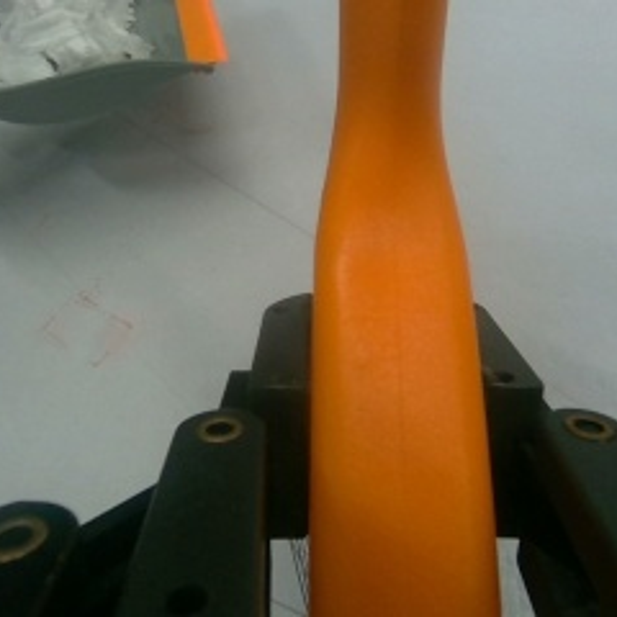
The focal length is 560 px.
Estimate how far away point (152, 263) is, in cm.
26.6
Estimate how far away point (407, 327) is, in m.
0.079
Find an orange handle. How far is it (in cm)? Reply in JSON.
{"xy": [402, 528], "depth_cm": 6.6}
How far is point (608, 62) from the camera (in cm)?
28.3
